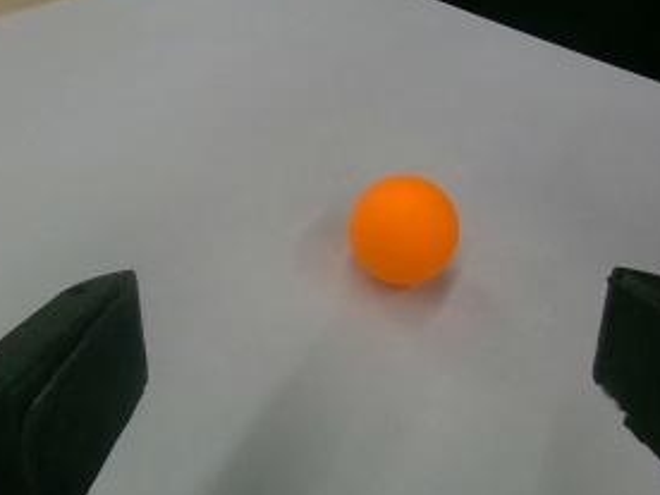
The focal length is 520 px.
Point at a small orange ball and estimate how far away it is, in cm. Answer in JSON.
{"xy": [402, 230], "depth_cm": 17.4}
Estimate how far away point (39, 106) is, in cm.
24.6
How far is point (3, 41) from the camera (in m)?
0.28
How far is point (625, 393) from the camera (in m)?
0.08
